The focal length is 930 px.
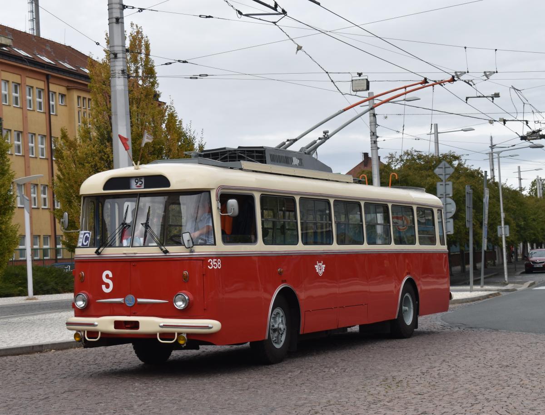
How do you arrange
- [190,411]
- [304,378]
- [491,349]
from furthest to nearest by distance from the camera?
[491,349]
[304,378]
[190,411]

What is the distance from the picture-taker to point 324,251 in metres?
13.9

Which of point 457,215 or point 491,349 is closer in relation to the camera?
point 491,349

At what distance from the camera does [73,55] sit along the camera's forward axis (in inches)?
2704

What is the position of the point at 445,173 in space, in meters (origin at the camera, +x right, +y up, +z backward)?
(5.39, 1.05, -29.08)

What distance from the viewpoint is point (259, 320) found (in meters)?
11.9

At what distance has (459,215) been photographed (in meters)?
50.2

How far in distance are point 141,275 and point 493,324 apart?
995 cm

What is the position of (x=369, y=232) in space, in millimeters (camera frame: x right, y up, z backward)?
(1615, -416, -15570)

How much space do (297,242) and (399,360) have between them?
2153 millimetres

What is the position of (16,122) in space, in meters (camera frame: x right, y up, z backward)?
(-15.80, 5.21, -57.62)

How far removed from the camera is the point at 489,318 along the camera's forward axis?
20781 mm

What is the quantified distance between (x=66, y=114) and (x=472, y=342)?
51.9m

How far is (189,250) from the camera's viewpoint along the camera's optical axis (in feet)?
36.7

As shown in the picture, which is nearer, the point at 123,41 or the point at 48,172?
the point at 123,41

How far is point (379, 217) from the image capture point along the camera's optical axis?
632 inches

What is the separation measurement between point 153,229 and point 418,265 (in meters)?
7.29

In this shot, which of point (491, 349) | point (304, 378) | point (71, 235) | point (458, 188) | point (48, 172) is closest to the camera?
point (304, 378)

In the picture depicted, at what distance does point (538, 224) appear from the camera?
79.0m

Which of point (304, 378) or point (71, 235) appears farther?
point (71, 235)

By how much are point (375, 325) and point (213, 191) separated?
6.07 metres

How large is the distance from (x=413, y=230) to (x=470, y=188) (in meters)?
13.2

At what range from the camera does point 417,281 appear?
56.9ft
